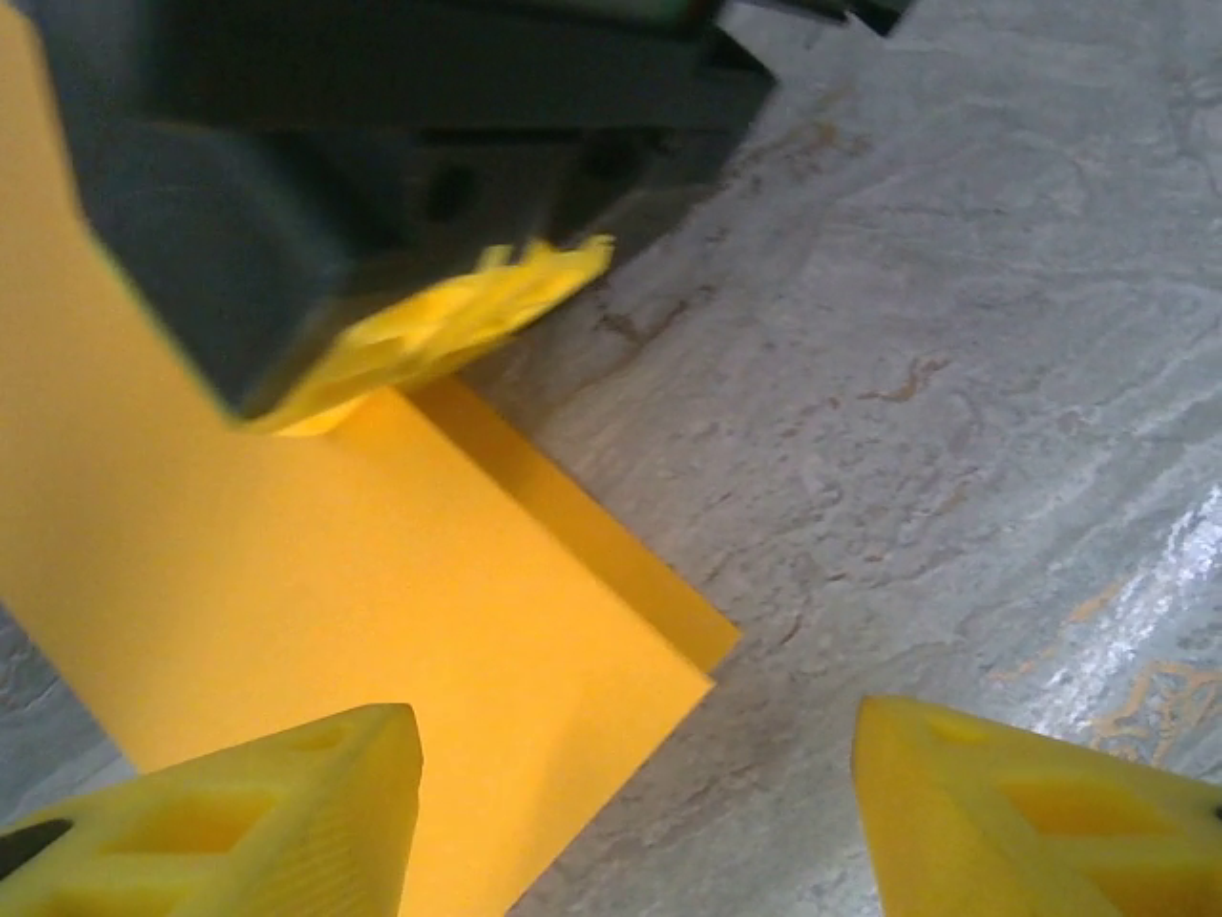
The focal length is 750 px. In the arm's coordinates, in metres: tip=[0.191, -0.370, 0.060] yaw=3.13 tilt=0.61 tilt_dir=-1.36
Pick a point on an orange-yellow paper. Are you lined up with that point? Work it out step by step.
Orange-yellow paper: at (226, 587)
Going straight down, the gripper lands at: (648, 717)
Error right in the picture ≈ -0.080 m
Error up in the picture ≈ 0.018 m
Picture right, in the arm's axes = (cos(yaw), sin(yaw)) = (cos(3.13), sin(3.13)) = (-1.000, 0.012)
Picture up, in the arm's axes = (-sin(yaw), cos(yaw)) = (-0.012, -1.000)
Move = error right × picture right + error up × picture up = -0.080 × (-1.000, 0.012) + 0.018 × (-0.012, -1.000) = (0.080, -0.019) m
Target = tip + move = (0.191, -0.370) + (0.080, -0.019) = (0.271, -0.389) m
Distance to move = √(0.080² + (-0.019)²) = 0.082 m
Lined up (within 0.02 m)? 0.082 ≥ 0.02, so no
